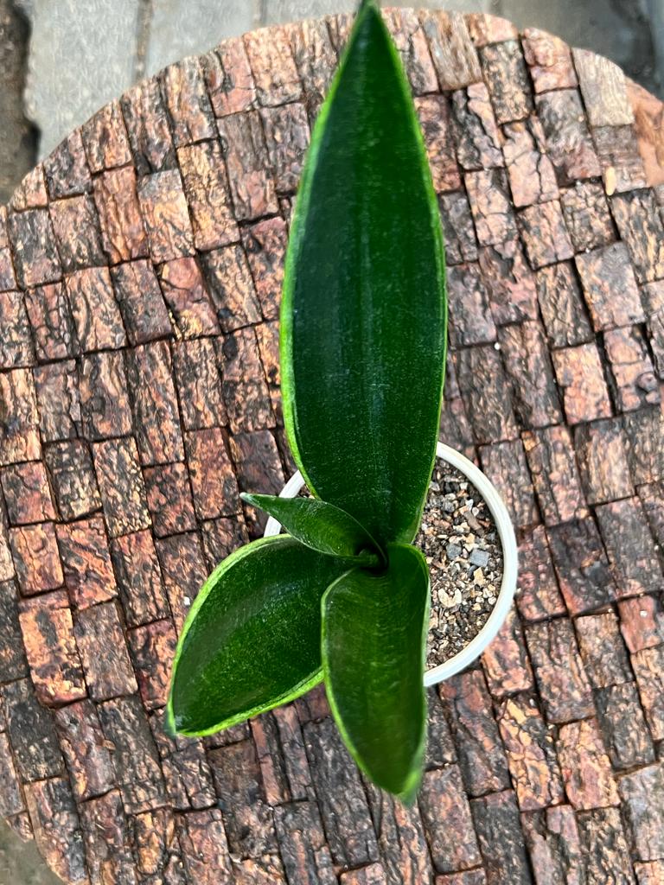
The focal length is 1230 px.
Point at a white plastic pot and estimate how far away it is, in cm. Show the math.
Location: (505, 542)
Endpoints: (297, 471), (503, 621)
Size in pixels = sqrt((503 - 297)**2 + (621 - 471)**2) = 255 px
Physical size ~ 11.2 cm
Distance from the camera = focal length * physical size / size in pixels = 1230 * 11.2 / 255 = 54.0 cm
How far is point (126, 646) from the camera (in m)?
0.595
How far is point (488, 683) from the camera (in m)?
0.582
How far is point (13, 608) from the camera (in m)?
0.601
